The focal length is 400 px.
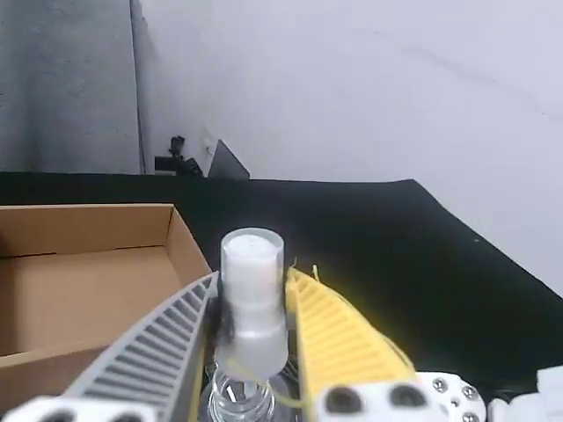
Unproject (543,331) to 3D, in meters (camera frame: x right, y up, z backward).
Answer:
(0.356, -0.165, -0.525)

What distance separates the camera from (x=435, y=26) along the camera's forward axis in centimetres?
78.5

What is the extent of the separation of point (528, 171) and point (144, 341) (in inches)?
29.10

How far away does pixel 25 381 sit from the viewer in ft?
0.762

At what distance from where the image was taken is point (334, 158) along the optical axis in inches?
41.02

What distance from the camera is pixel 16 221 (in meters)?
0.339

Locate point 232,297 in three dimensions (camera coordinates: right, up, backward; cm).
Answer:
(-1.2, -2.8, -12.2)

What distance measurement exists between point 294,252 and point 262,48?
96.0 centimetres

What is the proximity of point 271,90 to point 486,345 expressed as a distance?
984mm

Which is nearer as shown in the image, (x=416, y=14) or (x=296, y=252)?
(x=296, y=252)

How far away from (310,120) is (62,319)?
896 millimetres

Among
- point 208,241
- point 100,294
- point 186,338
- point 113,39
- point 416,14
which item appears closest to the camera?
point 186,338

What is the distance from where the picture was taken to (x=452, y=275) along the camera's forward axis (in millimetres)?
571

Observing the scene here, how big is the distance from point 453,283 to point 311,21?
81.2 centimetres

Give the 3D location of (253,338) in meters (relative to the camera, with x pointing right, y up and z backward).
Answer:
(-0.006, -0.041, -0.123)

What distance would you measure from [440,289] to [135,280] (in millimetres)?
386

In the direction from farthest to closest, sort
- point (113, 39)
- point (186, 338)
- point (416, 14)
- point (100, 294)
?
point (416, 14), point (113, 39), point (100, 294), point (186, 338)

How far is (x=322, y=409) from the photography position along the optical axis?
74 mm

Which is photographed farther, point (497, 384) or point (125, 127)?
point (125, 127)

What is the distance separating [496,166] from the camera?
71.1 cm

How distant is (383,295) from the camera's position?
18.97 inches

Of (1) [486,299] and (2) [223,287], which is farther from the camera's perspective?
(1) [486,299]

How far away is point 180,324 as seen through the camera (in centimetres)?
10.1
